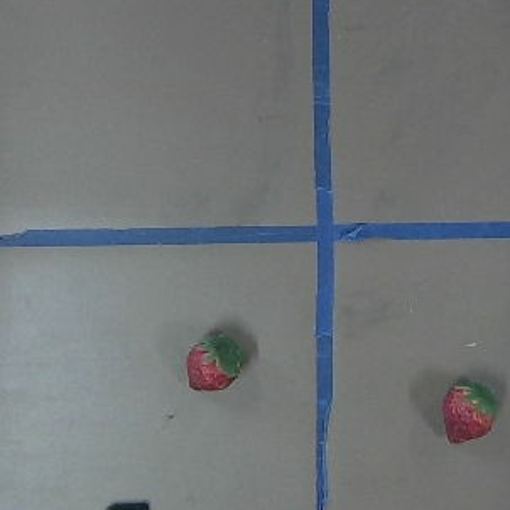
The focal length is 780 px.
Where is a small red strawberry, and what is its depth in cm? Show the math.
Pixel: (468, 407)
Endpoints: (470, 382), (470, 439)
Apparent size = 439 - 382 = 57 px
Physical size ≈ 3.3 cm
Depth = focal length × physical size / apparent size = 780 × 3.3 / 57 = 45.2 cm
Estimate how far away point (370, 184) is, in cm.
46.6
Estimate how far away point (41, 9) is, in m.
0.447
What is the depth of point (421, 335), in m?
0.475
